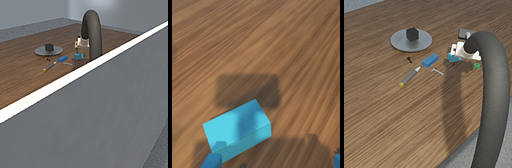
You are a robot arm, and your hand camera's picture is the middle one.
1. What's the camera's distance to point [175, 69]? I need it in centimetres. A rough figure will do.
24 cm
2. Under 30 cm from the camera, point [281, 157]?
yes
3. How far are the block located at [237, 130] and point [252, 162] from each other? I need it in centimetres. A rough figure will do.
4 cm
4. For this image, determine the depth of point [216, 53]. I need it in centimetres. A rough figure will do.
26 cm
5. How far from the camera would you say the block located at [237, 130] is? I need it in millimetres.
140 mm
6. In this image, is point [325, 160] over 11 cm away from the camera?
yes
